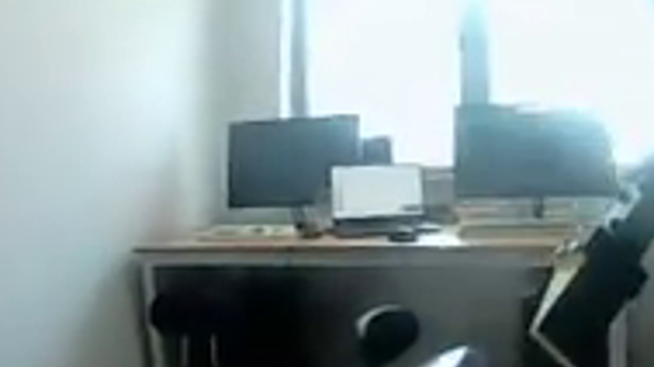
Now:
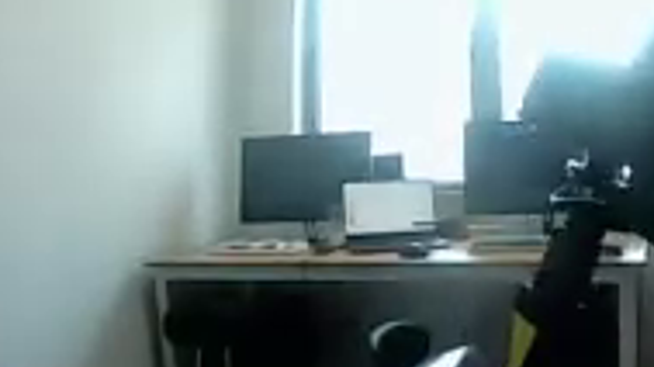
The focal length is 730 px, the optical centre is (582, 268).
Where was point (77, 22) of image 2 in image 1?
[63, 7]
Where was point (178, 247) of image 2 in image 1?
[165, 233]
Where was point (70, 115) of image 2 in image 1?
[56, 101]
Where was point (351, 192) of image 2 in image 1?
[339, 176]
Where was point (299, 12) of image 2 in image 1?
out of view
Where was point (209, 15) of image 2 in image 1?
out of view
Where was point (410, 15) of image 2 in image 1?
out of view
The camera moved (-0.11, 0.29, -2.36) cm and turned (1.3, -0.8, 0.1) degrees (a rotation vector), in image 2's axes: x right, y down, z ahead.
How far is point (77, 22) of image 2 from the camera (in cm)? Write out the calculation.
Same point in image 1: (63, 7)
Lens distortion: too large to triangulate
Depth ~ 187.2 cm
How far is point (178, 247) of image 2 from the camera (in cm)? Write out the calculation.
Same point in image 1: (165, 233)
Lens distortion: too large to triangulate
Depth ~ 250.8 cm
